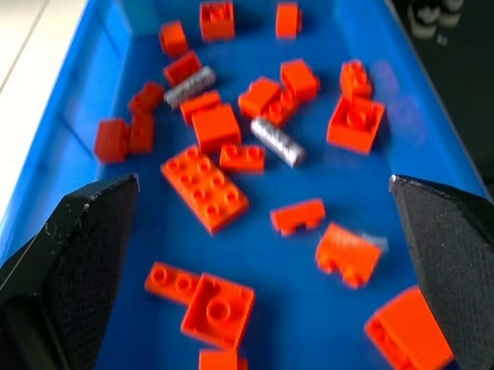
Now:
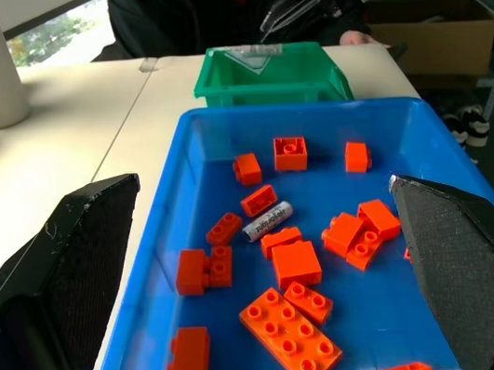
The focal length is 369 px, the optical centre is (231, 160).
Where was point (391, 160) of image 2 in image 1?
[323, 23]
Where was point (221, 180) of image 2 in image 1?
[148, 53]
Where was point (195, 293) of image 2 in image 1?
[116, 160]
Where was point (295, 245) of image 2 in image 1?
[215, 110]
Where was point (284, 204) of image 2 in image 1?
[206, 71]
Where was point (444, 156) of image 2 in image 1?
[367, 10]
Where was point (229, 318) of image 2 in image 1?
[147, 178]
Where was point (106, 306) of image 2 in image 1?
on the gripper
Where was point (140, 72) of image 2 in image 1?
out of view
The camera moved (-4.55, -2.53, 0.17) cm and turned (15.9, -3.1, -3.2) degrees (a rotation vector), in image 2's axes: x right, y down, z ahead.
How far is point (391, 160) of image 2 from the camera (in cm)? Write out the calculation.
In image 1: (323, 23)
Lens distortion: small
With the camera's turn undone = (323, 23) rotated by (-15.9, 3.1, 3.2) degrees = (343, 136)
Disparity in x = 343 − 391 = -48 px
Pixels from centre = 343 − 231 = 112 px
Depth = (focal length × move right − pixels from centre × move ahead) / disparity = (369 × (-4.55) − 112 × 0.17) / (-48) = (-1678.95 − 19.04) / (-48) = -1697.99 / (-48) = 35.4 cm
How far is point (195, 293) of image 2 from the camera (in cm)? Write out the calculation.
In image 1: (116, 160)
Lens distortion: small
With the camera's turn undone = (116, 160) rotated by (-15.9, 3.1, 3.2) degrees = (131, 258)
Disparity in x = 131 − 195 = -64 px
Pixels from centre = 131 − 231 = -100 px
Depth = (focal length × move right − pixels from centre × move ahead) / disparity = (369 × (-4.55) − (-100) × 0.17) / (-64) = (-1678.95 − (-17)) / (-64) = -1661.95 / (-64) = 26.0 cm
